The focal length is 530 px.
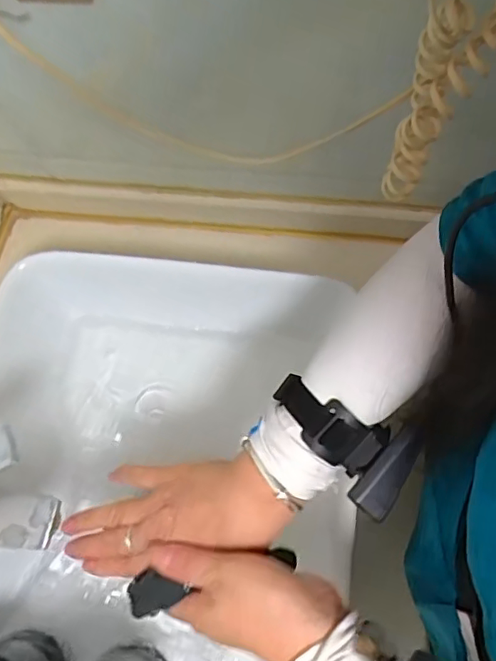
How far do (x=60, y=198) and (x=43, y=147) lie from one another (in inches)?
3.77

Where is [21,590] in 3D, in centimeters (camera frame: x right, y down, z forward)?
(-20.1, 23.0, 53.9)

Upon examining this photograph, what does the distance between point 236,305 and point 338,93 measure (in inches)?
9.33

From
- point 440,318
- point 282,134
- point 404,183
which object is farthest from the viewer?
point 282,134

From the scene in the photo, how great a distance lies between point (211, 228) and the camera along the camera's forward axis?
2.286 ft

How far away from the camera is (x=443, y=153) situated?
504mm

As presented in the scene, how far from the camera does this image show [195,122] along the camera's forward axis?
20.18 inches

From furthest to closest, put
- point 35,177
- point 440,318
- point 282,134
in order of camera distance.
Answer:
1. point 35,177
2. point 282,134
3. point 440,318

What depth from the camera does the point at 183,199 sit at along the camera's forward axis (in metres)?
0.659

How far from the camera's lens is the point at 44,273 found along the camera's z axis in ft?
1.815

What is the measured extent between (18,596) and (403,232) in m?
0.548

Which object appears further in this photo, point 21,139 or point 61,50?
point 21,139

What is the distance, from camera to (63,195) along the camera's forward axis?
68.9 cm

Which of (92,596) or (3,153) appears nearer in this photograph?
(92,596)

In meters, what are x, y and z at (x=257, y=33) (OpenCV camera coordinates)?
(0.008, -0.246, 0.418)

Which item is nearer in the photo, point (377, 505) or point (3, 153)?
point (377, 505)

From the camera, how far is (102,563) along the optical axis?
0.436 metres

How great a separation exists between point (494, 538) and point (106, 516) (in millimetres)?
288

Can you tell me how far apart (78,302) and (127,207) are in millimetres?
168

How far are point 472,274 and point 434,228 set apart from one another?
1.66 inches

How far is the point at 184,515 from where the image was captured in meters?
0.397

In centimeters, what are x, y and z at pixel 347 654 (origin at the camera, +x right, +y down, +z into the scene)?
(5.8, 18.0, 31.8)

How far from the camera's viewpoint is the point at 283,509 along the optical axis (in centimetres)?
36.8
